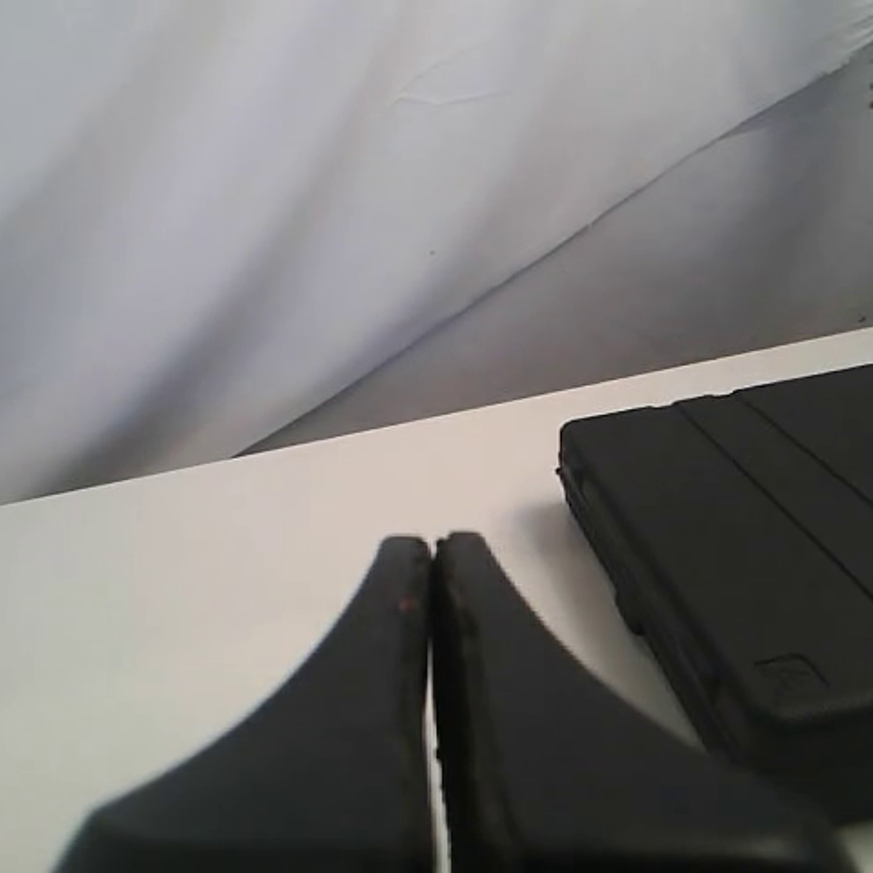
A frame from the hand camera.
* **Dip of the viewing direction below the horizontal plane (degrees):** 25°
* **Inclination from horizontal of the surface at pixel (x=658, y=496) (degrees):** 1°
